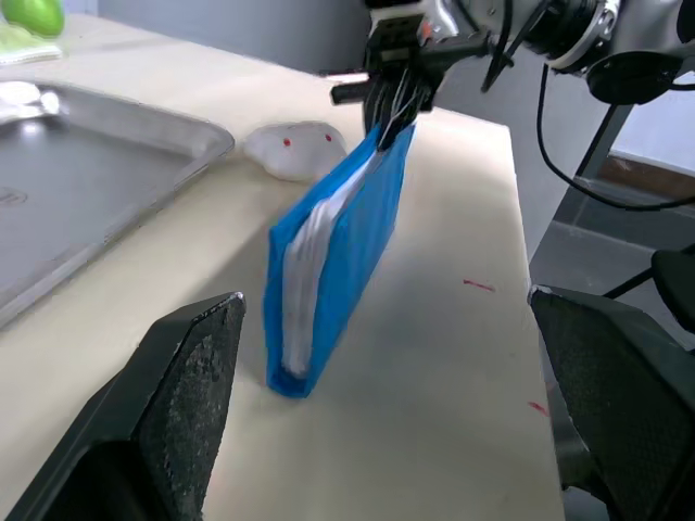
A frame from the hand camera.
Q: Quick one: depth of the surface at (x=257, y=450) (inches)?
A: 6.6 in
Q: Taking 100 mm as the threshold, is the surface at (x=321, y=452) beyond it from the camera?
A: Yes
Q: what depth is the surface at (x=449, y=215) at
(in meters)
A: 0.375 m
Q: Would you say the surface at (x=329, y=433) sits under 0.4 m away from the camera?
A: Yes
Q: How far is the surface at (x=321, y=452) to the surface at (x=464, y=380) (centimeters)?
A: 8.4 cm
